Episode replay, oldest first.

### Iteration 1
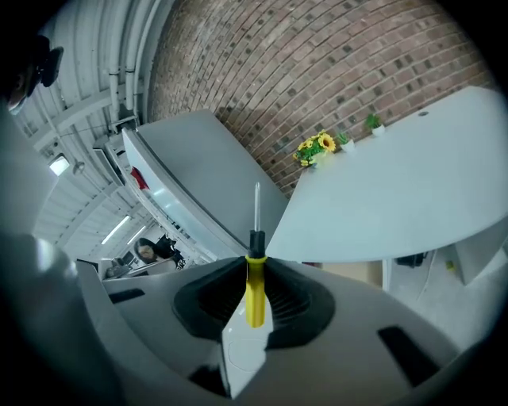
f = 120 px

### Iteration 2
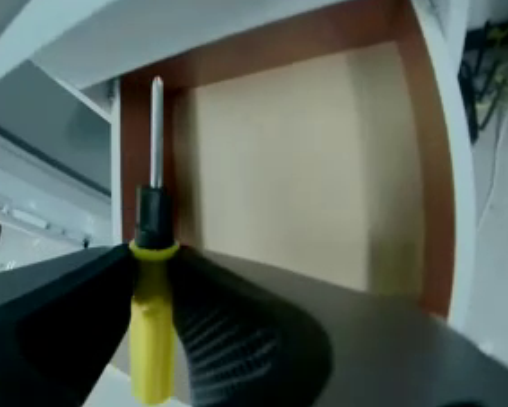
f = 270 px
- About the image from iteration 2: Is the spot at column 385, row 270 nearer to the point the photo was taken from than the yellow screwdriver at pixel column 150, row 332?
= no
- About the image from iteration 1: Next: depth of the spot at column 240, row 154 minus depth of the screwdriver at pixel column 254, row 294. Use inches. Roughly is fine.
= 24
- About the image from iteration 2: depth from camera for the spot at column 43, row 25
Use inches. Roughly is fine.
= 3
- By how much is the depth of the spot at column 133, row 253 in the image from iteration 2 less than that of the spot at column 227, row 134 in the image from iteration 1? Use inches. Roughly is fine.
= 24
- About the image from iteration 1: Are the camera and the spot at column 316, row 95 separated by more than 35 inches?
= no
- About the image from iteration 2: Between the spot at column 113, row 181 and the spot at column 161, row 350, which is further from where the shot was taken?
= spot at column 113, row 181
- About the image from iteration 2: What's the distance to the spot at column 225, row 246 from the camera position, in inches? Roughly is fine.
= 13
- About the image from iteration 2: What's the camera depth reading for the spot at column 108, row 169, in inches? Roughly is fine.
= 19
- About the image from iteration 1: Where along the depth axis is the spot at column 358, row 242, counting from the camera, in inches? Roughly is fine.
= 8
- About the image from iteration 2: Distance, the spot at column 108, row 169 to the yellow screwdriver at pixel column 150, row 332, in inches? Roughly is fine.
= 18
